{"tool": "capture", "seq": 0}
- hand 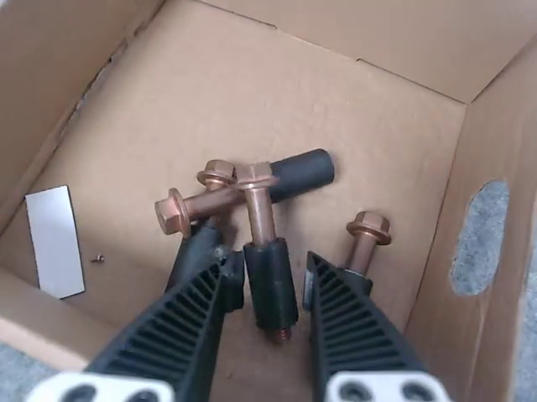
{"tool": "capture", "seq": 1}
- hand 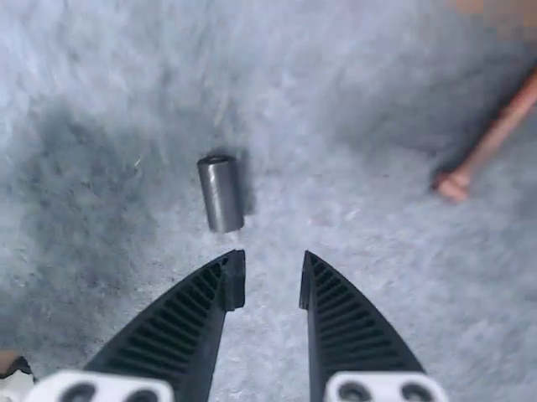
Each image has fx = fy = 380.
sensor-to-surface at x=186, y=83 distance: 17 centimetres
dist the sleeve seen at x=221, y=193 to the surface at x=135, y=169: 5 centimetres
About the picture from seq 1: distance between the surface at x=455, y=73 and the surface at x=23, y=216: 22 centimetres
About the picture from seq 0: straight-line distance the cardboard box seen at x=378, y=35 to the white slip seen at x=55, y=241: 18 centimetres
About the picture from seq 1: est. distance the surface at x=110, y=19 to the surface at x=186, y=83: 4 centimetres
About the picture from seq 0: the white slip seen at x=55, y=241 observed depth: 17 centimetres
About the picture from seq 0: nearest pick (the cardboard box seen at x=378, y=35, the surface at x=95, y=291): the surface at x=95, y=291
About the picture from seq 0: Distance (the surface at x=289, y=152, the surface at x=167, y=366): 13 centimetres
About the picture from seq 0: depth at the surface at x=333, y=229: 18 centimetres
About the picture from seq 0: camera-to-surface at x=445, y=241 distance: 17 centimetres
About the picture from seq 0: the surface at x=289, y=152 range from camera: 20 centimetres
